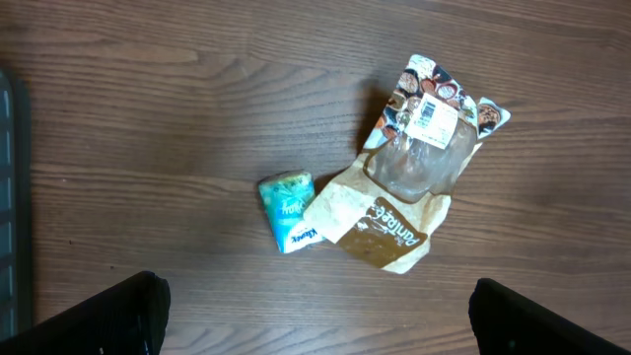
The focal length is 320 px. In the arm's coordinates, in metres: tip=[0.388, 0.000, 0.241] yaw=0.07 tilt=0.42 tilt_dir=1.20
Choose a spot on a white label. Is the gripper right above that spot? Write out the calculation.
White label: pixel (430, 127)
Where the gripper would land: (273, 197)
Error right in the picture ~ 0.142 m
Error up in the picture ~ 0.067 m
Picture right, in the arm's axes = (cos(yaw), sin(yaw)) = (cos(0.07), sin(0.07)) = (0.998, 0.070)
Picture up, in the arm's axes = (-sin(yaw), cos(yaw)) = (-0.070, 0.998)
Move = error right * picture right + error up * picture up = 0.142 * (0.998, 0.070) + 0.067 * (-0.070, 0.998) = (0.137, 0.077) m
Goal = tip + move = (0.388, 0.000) + (0.137, 0.077) = (0.525, 0.077) m
Distance to move = sqrt(0.137**2 + 0.077**2) = 0.157 m
Lined up (within 0.02 m)? 0.157 >= 0.02, so no
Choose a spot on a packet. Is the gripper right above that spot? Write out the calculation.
Packet: pixel (378, 210)
Where the gripper would land: (273, 197)
Error right in the picture ~ 0.097 m
Error up in the picture ~ -0.011 m
Picture right, in the arm's axes = (cos(yaw), sin(yaw)) = (cos(0.07), sin(0.07)) = (0.998, 0.070)
Picture up, in the arm's axes = (-sin(yaw), cos(yaw)) = (-0.070, 0.998)
Move = error right * picture right + error up * picture up = 0.097 * (0.998, 0.070) + (-0.011) * (-0.070, 0.998) = (0.098, -0.004) m
Goal = tip + move = (0.388, 0.000) + (0.098, -0.004) = (0.486, -0.004) m
Distance to move = sqrt(0.098**2 + (-0.004)**2) = 0.098 m
Lined up (within 0.02 m)? 0.098 >= 0.02, so no
